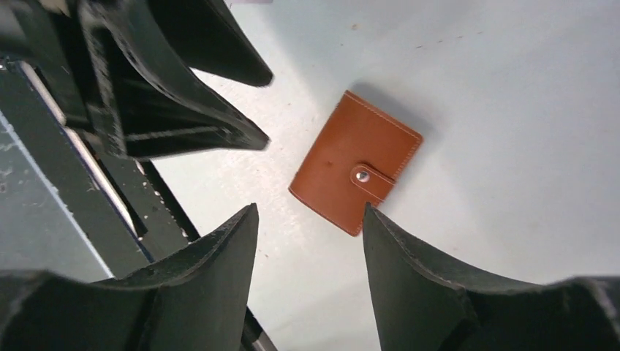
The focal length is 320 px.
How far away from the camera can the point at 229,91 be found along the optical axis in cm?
30.3

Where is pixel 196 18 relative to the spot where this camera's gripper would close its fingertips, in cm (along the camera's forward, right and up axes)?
(1.9, -6.1, 10.2)

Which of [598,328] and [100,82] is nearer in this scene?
[598,328]

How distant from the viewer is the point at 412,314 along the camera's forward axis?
7.7 centimetres

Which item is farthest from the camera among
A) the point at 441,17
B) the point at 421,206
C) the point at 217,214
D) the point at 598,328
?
the point at 217,214

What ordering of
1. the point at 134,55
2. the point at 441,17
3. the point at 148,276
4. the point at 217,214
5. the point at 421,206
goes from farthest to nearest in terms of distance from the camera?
1. the point at 217,214
2. the point at 421,206
3. the point at 441,17
4. the point at 134,55
5. the point at 148,276

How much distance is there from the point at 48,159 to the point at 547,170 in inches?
20.20

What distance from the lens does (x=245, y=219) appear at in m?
0.121

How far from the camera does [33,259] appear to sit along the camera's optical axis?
0.403 metres

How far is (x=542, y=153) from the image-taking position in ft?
0.837

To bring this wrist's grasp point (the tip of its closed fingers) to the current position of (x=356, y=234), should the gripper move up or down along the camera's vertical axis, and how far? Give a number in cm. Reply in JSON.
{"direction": "down", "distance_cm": 3.5}

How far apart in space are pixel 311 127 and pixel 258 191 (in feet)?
0.278

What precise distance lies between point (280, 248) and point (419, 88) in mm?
203

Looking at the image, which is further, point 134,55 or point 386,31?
point 386,31

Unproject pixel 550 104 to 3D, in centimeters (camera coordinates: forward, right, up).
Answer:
(24.7, 18.9, 5.7)

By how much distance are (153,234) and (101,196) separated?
0.243ft

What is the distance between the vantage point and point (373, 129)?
25.7 centimetres

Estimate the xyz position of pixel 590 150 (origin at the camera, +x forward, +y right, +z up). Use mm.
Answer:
(247, 220, 20)

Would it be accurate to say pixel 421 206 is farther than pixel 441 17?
Yes

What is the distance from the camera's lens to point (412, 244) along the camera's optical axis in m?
0.096

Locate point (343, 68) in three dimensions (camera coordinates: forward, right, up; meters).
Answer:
(0.276, 0.027, 0.094)

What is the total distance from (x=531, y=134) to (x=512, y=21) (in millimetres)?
90

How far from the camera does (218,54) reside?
7.53 inches

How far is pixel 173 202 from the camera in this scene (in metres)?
0.346

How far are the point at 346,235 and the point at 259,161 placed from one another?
11.2cm

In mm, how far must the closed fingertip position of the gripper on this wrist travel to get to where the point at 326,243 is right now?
173

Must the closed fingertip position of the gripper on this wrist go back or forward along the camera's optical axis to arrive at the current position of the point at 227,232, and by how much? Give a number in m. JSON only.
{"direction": "back", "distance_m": 0.044}
